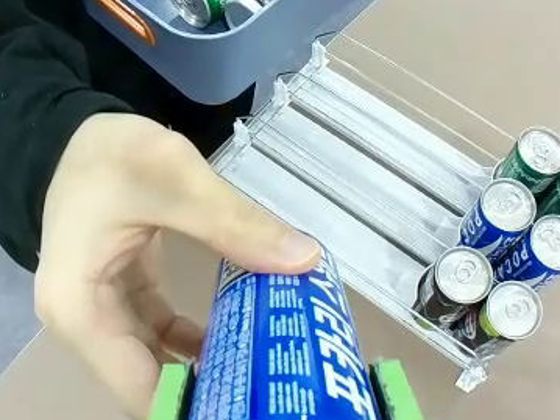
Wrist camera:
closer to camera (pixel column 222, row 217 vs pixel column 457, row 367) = pixel column 222, row 217
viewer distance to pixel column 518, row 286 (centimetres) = 45.5
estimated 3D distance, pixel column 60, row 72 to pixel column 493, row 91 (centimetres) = 58.3
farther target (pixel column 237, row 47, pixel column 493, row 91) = pixel column 493, row 91
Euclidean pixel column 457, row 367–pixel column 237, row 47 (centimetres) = 39.6
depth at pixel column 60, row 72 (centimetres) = 25.5
